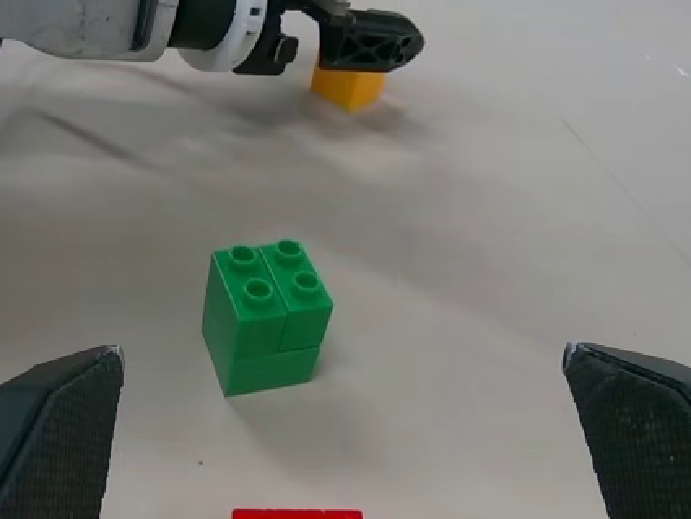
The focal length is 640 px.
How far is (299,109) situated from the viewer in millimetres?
358

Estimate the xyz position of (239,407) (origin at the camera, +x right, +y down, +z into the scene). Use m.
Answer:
(-0.035, 0.049, 0.210)

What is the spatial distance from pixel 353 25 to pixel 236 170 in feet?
0.296

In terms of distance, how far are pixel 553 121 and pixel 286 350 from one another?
288mm

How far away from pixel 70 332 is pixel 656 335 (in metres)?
0.243

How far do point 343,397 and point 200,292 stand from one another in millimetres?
68

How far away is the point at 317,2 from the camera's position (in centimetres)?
30.4

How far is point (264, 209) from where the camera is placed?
0.288 metres

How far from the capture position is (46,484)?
0.218 feet

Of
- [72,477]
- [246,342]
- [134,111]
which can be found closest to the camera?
[72,477]

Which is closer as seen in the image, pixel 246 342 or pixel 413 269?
pixel 246 342

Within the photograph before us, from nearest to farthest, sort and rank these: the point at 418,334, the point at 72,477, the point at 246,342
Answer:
the point at 72,477
the point at 246,342
the point at 418,334

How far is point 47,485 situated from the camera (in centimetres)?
6.7

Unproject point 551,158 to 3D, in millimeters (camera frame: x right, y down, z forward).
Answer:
(119, -58, 388)

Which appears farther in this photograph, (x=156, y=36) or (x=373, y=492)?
(x=156, y=36)

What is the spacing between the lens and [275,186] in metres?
0.302

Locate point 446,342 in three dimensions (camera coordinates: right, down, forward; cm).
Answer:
(3.9, 3.3, 25.4)

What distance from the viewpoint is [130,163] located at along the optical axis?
11.33 inches

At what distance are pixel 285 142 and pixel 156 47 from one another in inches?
3.21

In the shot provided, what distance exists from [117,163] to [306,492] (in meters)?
0.173

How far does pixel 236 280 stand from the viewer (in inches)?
7.88

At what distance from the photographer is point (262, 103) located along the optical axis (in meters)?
0.355
